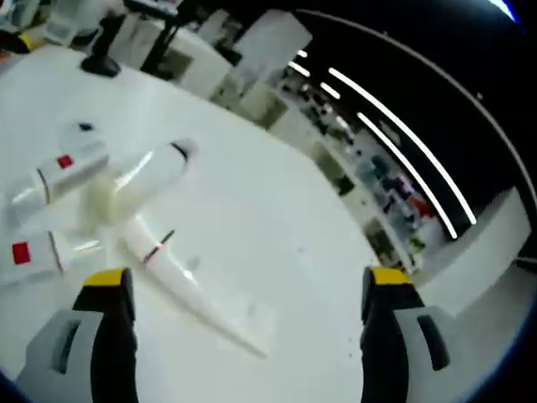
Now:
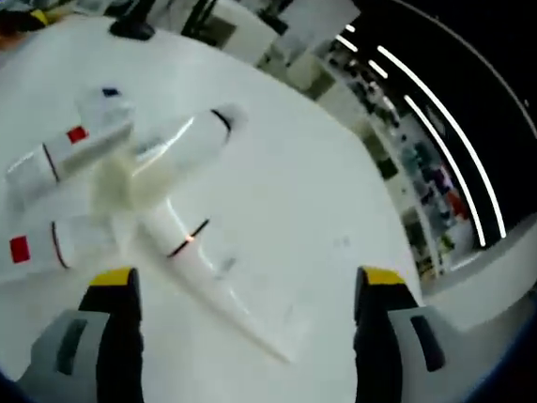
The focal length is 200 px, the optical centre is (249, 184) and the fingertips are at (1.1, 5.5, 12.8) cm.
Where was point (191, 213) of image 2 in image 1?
[159, 224]
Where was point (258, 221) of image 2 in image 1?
[217, 232]
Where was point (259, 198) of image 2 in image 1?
[216, 214]
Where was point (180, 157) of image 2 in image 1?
[147, 182]
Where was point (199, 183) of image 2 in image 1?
[164, 202]
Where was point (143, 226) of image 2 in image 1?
[121, 237]
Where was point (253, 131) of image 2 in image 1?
[209, 159]
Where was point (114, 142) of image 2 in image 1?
[96, 168]
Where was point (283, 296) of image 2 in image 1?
[247, 296]
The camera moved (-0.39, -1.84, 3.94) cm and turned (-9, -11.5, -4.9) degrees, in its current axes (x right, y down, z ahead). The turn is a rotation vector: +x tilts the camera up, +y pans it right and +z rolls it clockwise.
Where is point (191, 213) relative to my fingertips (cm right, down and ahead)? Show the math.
Match in image 1: (159, 224)
Lens distortion: too large to triangulate
Depth ≈ 16.9 cm
Right of the camera = (x − centre x) × depth ÷ focal length = (191 − 249) × 16.9 ÷ 200 = -4.9 cm
Down from the camera = (y − centre y) × depth ÷ focal length = (213 − 184) × 16.9 ÷ 200 = 2.5 cm
From the fingertips = (right, down, depth) − fingertips = (-4.9, 2.5, 16.9) − (1.1, 5.5, 12.8) = (-6.0, -3.0, 4.1) cm
If I closed now, would that point be between the fingertips? no
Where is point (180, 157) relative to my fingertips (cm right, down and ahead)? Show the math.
Match in image 1: (147, 182)
Lens distortion: too large to triangulate
Depth ≈ 19.2 cm
Right of the camera ≈ -6.9 cm
Down from the camera ≈ -2.8 cm
From the fingertips = (right, down, depth) − fingertips = (-6.9, -2.8, 19.2) − (1.1, 5.5, 12.8) = (-8.0, -8.3, 6.4) cm
If I closed now, would that point be between the fingertips? no
